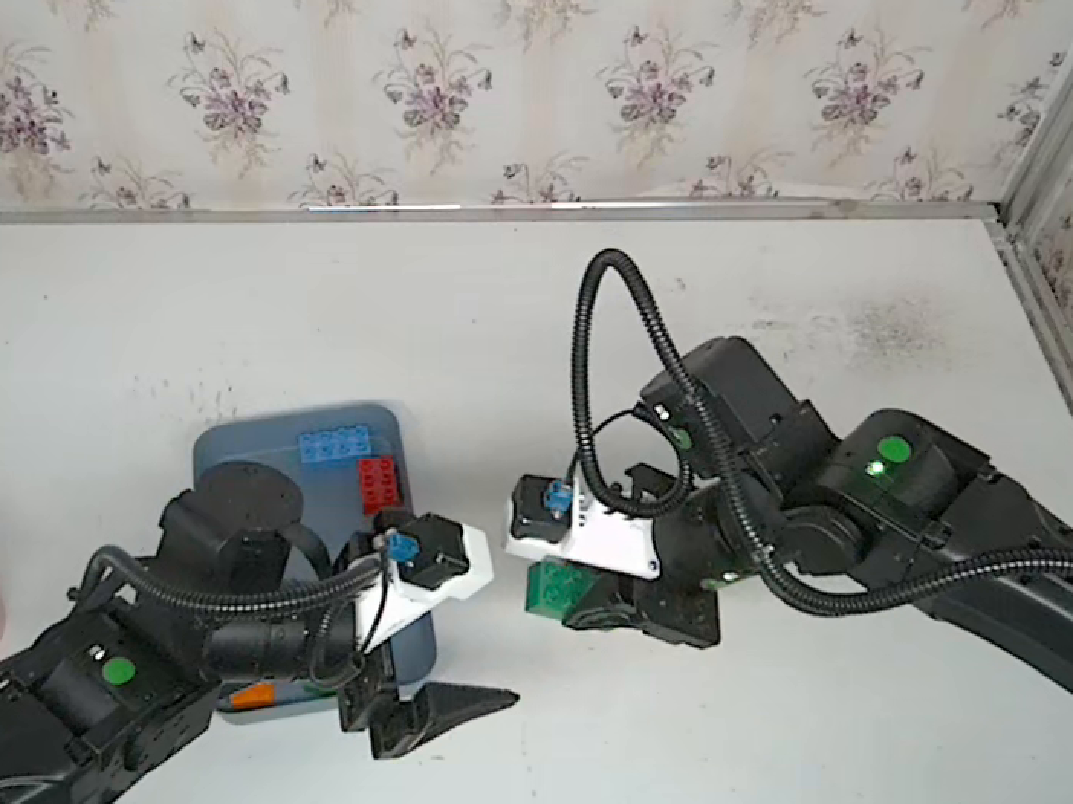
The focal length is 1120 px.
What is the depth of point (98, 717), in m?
0.530
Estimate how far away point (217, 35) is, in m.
1.124
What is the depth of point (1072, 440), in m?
1.064
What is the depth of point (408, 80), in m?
1.168
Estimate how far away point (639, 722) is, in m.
0.885
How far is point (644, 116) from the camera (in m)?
1.213
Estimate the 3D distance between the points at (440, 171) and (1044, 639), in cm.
86.3
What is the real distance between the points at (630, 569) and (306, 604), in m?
0.187
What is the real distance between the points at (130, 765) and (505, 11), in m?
0.797
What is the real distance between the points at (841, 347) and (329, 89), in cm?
58.7
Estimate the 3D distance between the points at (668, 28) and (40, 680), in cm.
86.3
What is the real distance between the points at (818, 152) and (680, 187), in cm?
15.5
